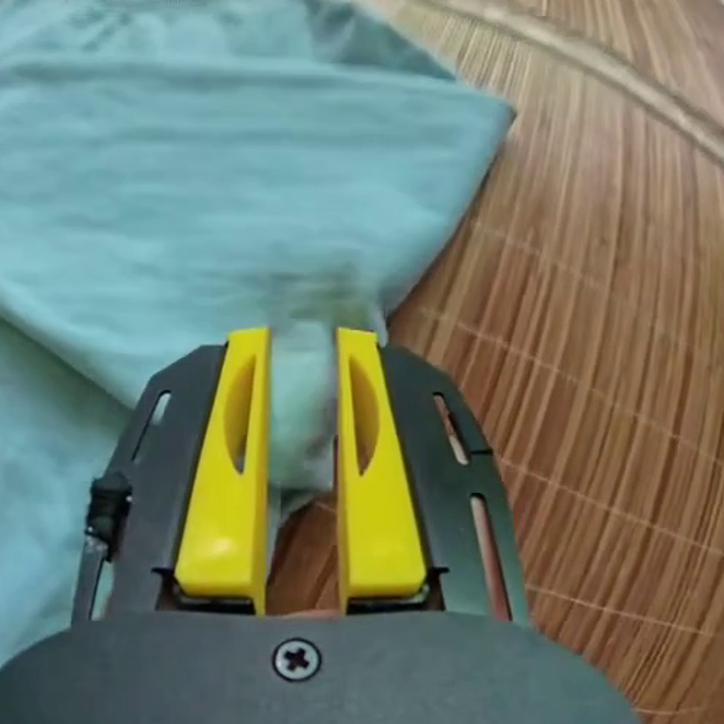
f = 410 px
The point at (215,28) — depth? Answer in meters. I'd say 0.218 meters.
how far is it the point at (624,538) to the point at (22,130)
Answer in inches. Looks like 17.5 inches.
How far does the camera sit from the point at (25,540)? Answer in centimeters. Estimated at 14.7 centimeters.
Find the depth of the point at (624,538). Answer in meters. The depth is 0.192 meters.
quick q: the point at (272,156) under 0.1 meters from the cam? no
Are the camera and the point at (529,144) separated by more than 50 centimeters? no
